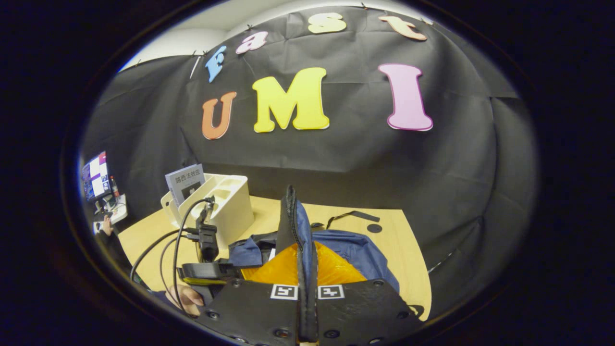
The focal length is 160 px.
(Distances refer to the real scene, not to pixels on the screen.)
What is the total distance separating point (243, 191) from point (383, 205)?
1.800 ft

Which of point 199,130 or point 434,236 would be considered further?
point 199,130

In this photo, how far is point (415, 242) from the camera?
1.305ft

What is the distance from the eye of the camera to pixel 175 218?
0.465 m

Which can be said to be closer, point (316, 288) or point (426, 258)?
point (316, 288)

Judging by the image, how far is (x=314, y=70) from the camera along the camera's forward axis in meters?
0.471

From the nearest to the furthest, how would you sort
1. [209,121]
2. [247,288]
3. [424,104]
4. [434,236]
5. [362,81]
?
[247,288] → [424,104] → [362,81] → [434,236] → [209,121]

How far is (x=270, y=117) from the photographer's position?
24.64 inches

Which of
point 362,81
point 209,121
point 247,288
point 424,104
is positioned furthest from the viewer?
point 209,121

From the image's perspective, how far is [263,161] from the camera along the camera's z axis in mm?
708

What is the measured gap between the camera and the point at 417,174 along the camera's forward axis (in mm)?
471

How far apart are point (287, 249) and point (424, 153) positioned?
0.559m

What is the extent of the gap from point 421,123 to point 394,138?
0.403ft

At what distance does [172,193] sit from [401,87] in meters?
0.922

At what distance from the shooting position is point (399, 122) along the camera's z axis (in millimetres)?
413

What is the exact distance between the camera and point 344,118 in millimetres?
505

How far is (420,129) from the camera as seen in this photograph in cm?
38.3

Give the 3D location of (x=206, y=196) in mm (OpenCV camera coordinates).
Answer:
(-332, 35, 460)

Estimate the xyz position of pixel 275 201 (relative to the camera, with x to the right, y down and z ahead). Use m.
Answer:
(-0.145, 0.079, 0.760)

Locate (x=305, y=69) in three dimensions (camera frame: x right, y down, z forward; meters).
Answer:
(0.004, -0.552, 0.480)

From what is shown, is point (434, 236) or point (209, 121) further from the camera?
point (209, 121)

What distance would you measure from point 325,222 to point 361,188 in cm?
20.5
